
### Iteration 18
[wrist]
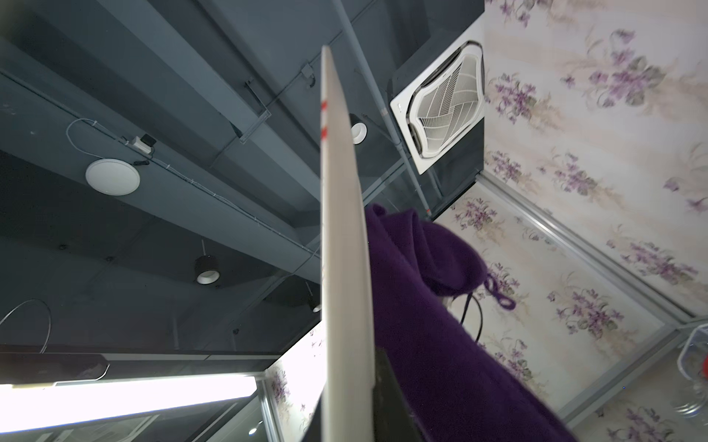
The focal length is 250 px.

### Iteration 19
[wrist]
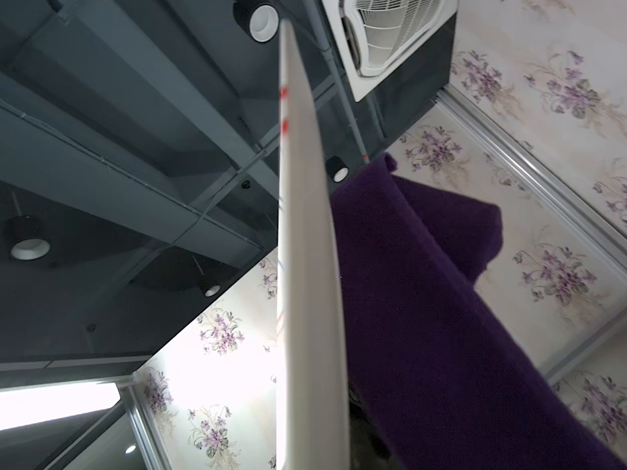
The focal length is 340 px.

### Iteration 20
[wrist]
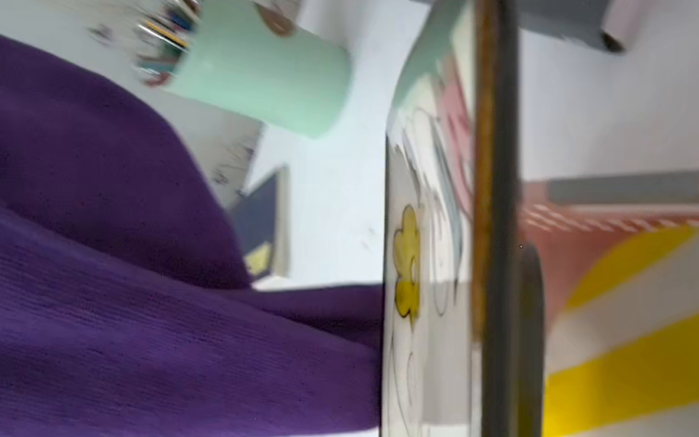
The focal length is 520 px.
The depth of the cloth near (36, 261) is 175 mm.
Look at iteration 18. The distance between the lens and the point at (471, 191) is 853 mm.
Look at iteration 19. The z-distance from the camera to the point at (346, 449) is 69 mm.
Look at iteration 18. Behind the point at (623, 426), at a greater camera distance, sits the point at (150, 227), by 1815 mm.
